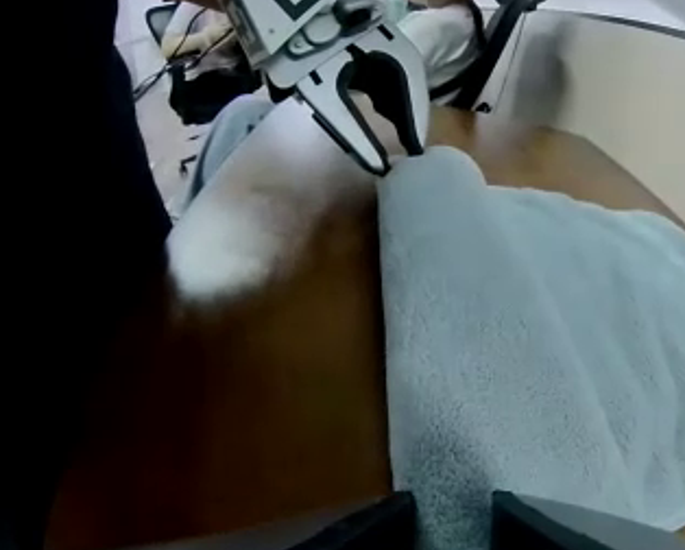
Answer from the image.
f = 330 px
The distance from the camera to the point at (x=175, y=230) minus the distance to the point at (x=415, y=396) comes out to 13 cm.
In the real scene, the point at (x=422, y=90) and the point at (x=415, y=396) are separated by 25 cm, point to point.
The scene depth at the point at (x=258, y=201) is 28 cm.
